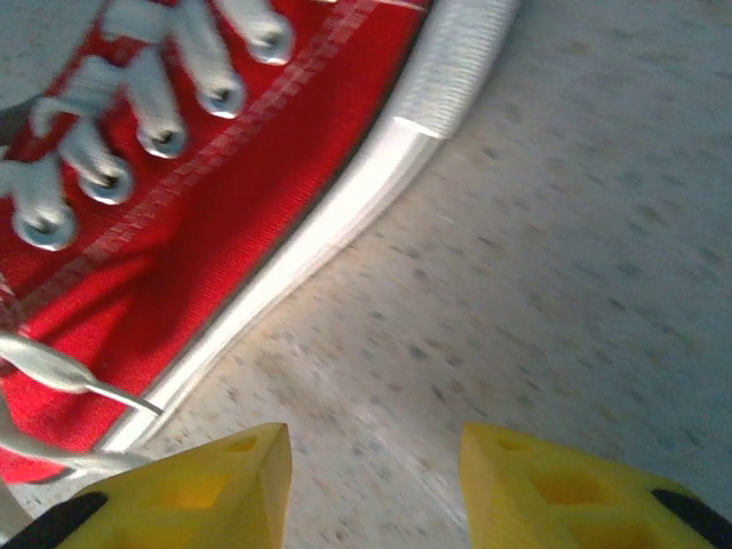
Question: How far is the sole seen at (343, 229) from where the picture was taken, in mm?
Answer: about 114 mm

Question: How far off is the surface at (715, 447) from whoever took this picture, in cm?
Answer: about 9 cm

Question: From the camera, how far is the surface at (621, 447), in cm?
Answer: about 10 cm

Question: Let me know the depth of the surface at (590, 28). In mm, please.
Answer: about 102 mm

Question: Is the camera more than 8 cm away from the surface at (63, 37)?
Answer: yes

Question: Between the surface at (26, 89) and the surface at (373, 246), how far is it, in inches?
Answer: about 7 in

